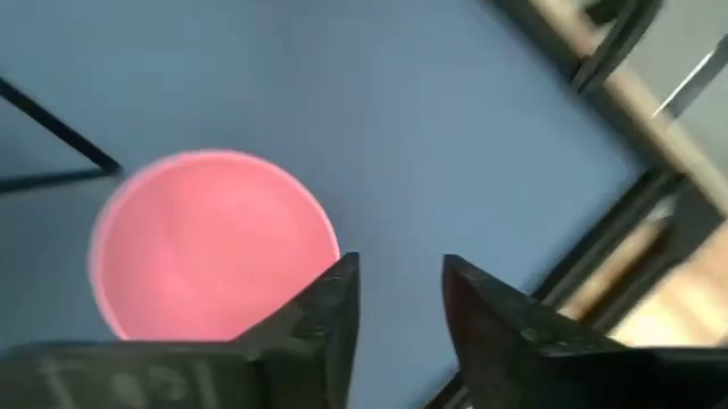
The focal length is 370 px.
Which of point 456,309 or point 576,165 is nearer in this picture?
point 456,309

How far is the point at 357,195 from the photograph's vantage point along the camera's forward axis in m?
0.304

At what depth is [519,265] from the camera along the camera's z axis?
1.041 ft

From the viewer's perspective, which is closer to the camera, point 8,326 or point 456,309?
point 456,309

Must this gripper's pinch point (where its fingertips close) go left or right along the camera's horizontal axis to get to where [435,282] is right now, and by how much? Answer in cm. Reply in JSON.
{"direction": "right", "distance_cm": 4.9}

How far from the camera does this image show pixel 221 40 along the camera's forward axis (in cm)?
28.7

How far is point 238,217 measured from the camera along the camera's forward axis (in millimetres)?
278

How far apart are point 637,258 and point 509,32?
219 millimetres

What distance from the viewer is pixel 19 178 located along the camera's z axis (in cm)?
28.9

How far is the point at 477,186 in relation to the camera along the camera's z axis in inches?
12.21

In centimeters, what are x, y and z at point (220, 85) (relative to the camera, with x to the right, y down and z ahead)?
(-11.4, -9.5, 29.0)

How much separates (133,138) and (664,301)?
1.516 feet

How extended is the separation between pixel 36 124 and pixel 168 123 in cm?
10.2

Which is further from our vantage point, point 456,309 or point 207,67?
point 207,67

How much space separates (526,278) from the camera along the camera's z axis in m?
0.318

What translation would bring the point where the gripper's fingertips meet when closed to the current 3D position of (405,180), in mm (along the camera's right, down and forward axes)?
(23, -40, 197)

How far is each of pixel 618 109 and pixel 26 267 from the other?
0.505 metres

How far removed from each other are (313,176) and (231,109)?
0.275ft

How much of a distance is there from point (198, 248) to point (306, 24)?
19.3cm

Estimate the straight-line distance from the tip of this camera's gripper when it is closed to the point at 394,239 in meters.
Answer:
0.201

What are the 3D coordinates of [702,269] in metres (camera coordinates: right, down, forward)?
(0.291, 0.055, 0.314)

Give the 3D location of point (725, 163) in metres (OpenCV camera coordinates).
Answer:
(0.306, -0.036, 0.310)

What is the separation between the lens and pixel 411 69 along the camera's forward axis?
29.9 cm

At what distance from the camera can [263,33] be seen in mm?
289

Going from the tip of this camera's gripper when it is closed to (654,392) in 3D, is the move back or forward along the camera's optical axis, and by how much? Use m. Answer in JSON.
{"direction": "back", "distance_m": 0.074}
